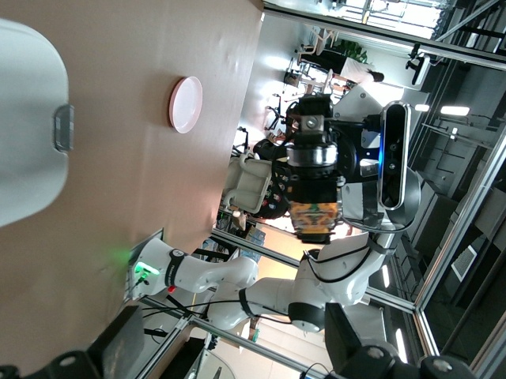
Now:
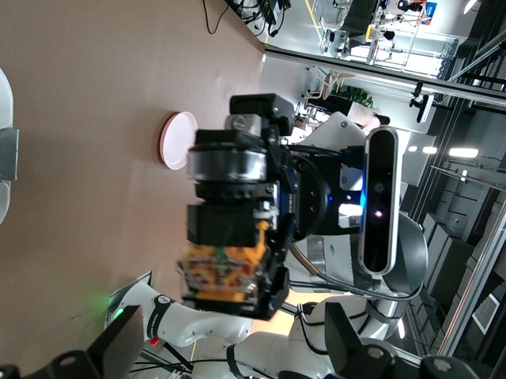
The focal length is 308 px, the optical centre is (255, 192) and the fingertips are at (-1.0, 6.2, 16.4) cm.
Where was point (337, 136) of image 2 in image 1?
[359, 106]
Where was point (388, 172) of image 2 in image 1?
[400, 136]
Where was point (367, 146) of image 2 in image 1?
[384, 116]
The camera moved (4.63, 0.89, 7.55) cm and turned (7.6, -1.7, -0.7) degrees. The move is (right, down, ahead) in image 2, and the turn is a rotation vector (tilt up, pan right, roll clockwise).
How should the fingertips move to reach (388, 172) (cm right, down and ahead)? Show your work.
In image 1: (400, 136)
Lens distortion: too large to triangulate
Depth by eye ~ 25.0 cm
Right of the camera = (x - centre x) * depth / focal length = (388 - 255) * 25.0 / 308 = 10.8 cm
Down from the camera = (y - centre y) * depth / focal length = (172 - 192) * 25.0 / 308 = -1.6 cm
From the fingertips = (right, down, depth) - fingertips = (10.8, -1.6, 25.0) - (-1.0, 6.2, 16.4) = (11.8, -7.8, 8.6) cm
Is that point where the fingertips would close? no
